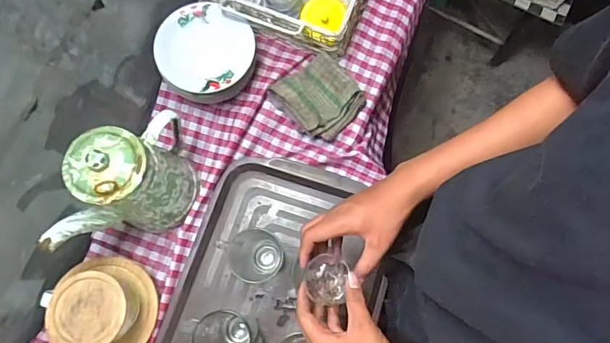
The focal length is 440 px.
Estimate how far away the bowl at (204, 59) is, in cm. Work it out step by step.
Edge pixels: (152, 52), (256, 52)
Physical span ≈ 16.6 cm
Apparent span = 256 − 152 = 104 px
Depth = focal length × physical span ÷ apparent span = 440 × 16.6 ÷ 104 = 70.2 cm
